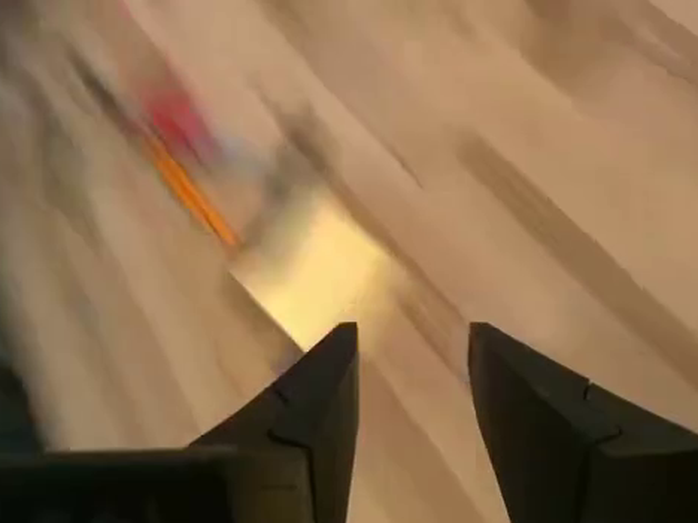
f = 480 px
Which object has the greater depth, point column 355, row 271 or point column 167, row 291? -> point column 167, row 291
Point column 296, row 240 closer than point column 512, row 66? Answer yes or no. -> no
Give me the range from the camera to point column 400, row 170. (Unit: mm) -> 278
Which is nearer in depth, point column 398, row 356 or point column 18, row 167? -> point column 398, row 356
